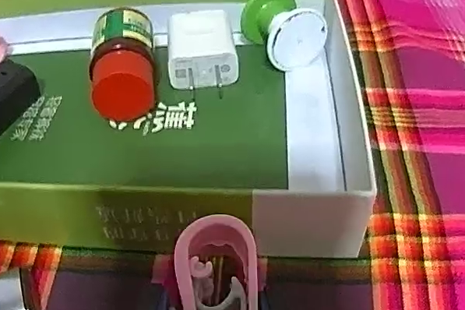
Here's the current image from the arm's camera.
Prompt: Supposing the image were spun a quarter turn twice, would the pink clip at (217, 230) lie to the right or left of the red cap at (122, 79)?
1. left
2. right
Response: 1. left

Prompt: If the white charger at (200, 47) and the red cap at (122, 79) were accidentally swapped, on which side of the white charger at (200, 47) would the red cap at (122, 79) then be, right or left?
1. left
2. right
Response: 2. right

Prompt: If the red cap at (122, 79) is ranked as more distant from the camera than the pink clip at (217, 230), is that ranking correct or wrong?
1. correct
2. wrong
Response: 1. correct

